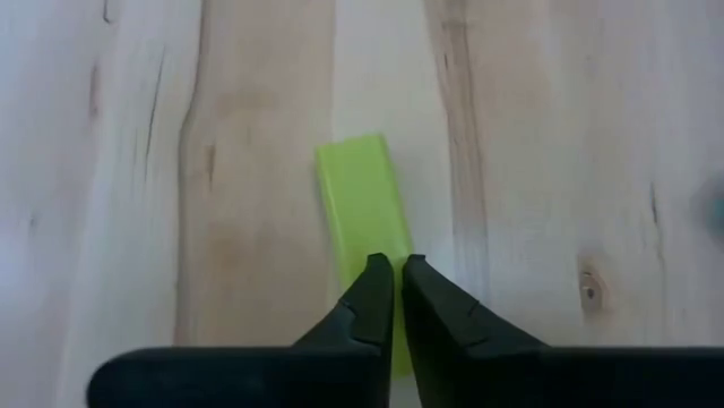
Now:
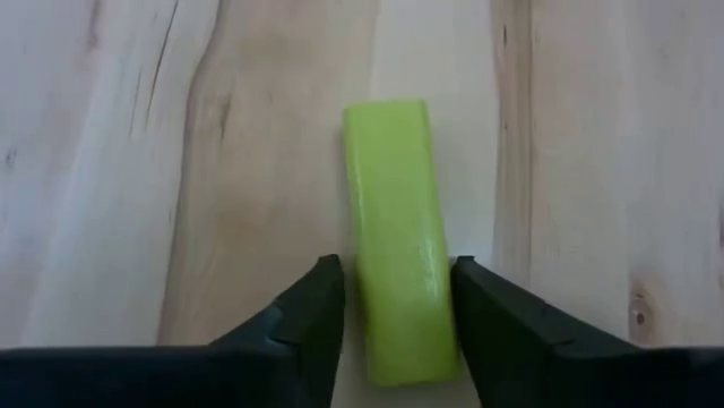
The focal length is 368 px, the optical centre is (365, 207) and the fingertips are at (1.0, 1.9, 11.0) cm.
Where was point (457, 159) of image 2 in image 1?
[416, 176]
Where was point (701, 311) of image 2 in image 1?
[639, 281]
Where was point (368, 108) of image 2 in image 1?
[334, 147]
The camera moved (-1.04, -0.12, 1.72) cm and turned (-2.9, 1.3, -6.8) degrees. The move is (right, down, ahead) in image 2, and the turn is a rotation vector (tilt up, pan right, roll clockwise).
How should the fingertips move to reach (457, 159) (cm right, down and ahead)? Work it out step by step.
Same point in image 1: (416, 176)
Lens distortion: small
With the camera's turn undone = (416, 176) rotated by (2.9, -1.3, 6.8) degrees = (412, 163)
Parallax in x = 412 − 457 = -45 px
Pixels from centre = 412 − 365 = 47 px
Depth = (focal length × move right − pixels from centre × move ahead) ÷ parallax = (368 × (-1.04) − 47 × 1.72) ÷ (-45) = (-382.72 − 80.84) ÷ (-45) = -463.56 ÷ (-45) = 10.3 cm
Right of the camera = (x − centre x) × depth ÷ focal length = (457 − 365) × 10.3 ÷ 368 = 2.6 cm
Down from the camera = (y − centre y) × depth ÷ focal length = (159 − 207) × 10.3 ÷ 368 = -1.3 cm
Offset = (right, down, depth) − fingertips = (2.6, -1.3, 10.3) − (1.0, 1.9, 11.0) = (1.6, -3.2, -0.7) cm
Between the fingers? no
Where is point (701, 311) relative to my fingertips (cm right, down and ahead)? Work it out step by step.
Same point in image 1: (639, 281)
Lens distortion: small
With the camera's turn undone = (639, 281) rotated by (2.9, -1.3, 6.8) degrees = (614, 291)
Parallax in x = 614 − 701 = -87 px
Pixels from centre = 614 − 365 = 249 px
Depth = (focal length × move right − pixels from centre × move ahead) ÷ parallax = (368 × (-1.04) − 249 × 1.72) ÷ (-87) = (-382.72 − 428.28) ÷ (-87) = -811 ÷ (-87) = 9.3 cm
Right of the camera ≈ 8.7 cm
Down from the camera ≈ 2.7 cm
Offset = (right, down, depth) − fingertips = (8.7, 2.7, 9.3) − (1.0, 1.9, 11.0) = (7.7, 0.8, -1.7) cm
Between the fingers? no
